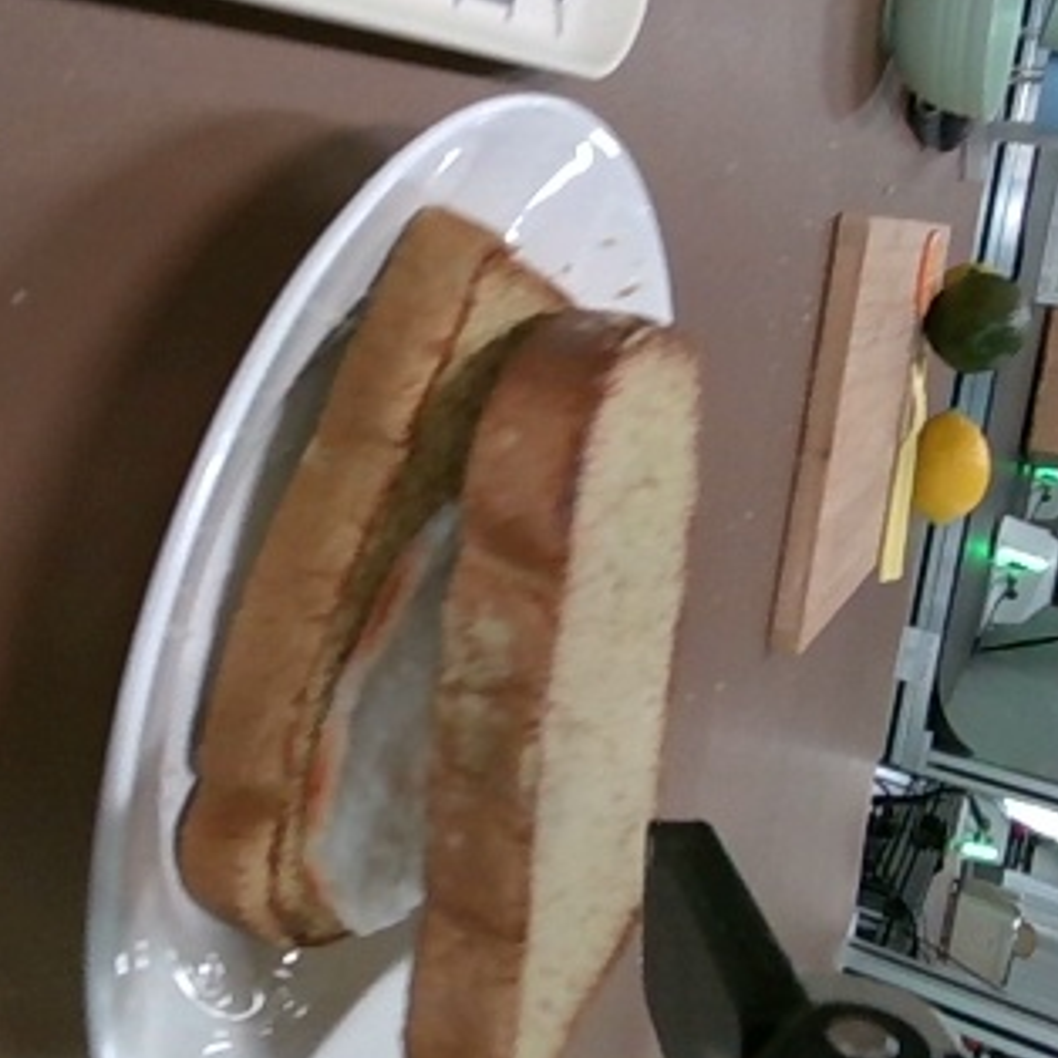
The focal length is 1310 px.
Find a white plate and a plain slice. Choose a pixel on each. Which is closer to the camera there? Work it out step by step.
White plate: at (234, 1046), depth ~ 23.5 cm
Plain slice: at (382, 459), depth ~ 21.3 cm
Depths: 21.3 < 23.5
Closer: plain slice
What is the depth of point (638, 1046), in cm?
60.5
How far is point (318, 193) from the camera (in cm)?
24.5
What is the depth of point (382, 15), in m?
0.239
